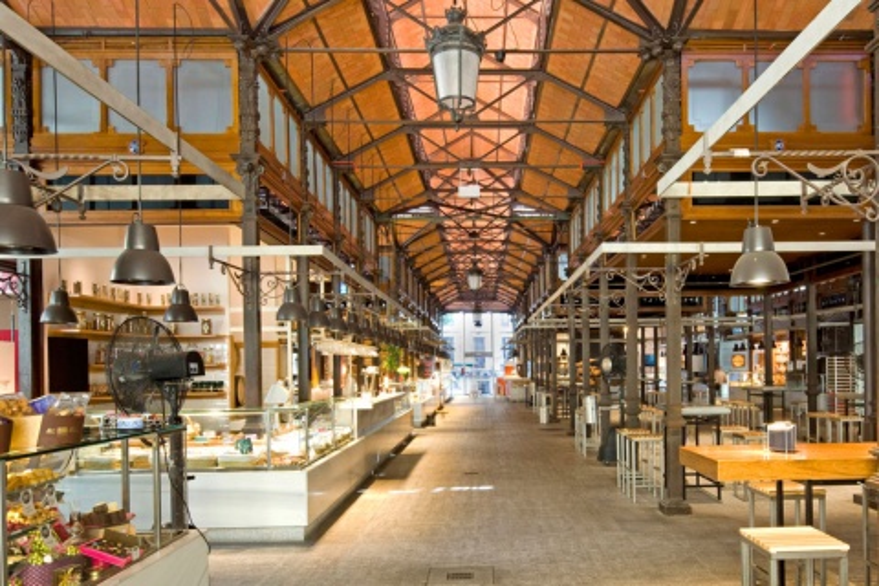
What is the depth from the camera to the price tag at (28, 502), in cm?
391.9
